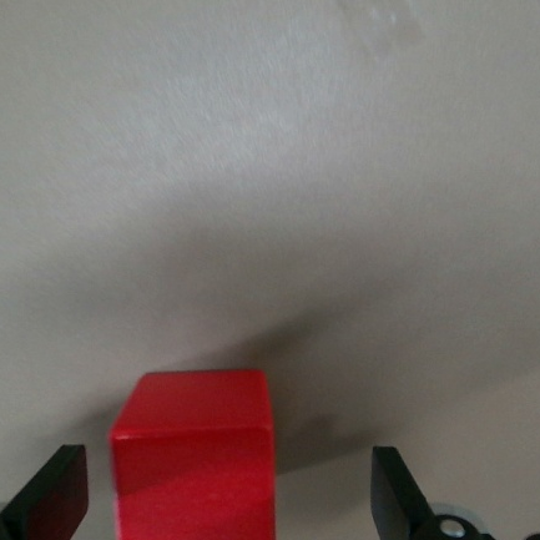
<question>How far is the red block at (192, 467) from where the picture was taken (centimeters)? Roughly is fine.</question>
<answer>14 cm</answer>
